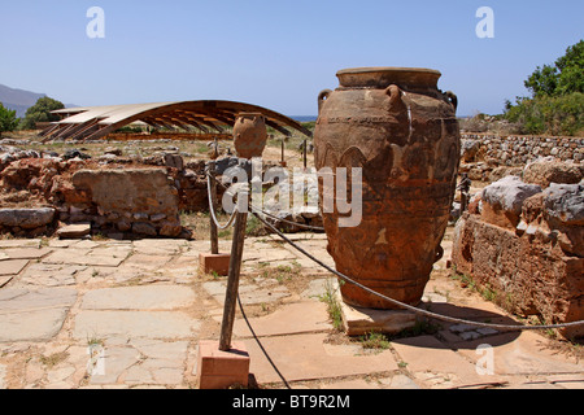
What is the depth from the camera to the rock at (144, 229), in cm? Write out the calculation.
Opposite edges: (131, 226), (157, 231)
Real size across the view ≈ 37.9 cm
Size in the image = √((157 - 131)² + (231 - 226)²) = 26 px
Focal length ≈ 490 px
Depth = focal length × real size / size in the image = 490 × 37.9 / 26 = 714.3 cm
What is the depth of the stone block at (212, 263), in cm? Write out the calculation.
Opposite edges: (199, 264), (229, 264)
Real size across the view ≈ 32.4 cm
Size in the image = 229 - 199 = 30 px
Depth = focal length × real size / size in the image = 490 × 32.4 / 30 = 529.2 cm
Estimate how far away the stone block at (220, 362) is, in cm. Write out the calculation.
Opposite edges: (197, 364), (249, 364)
Real size across the view ≈ 30.3 cm
Size in the image = 249 - 197 = 52 px
Depth = focal length × real size / size in the image = 490 × 30.3 / 52 = 285.5 cm
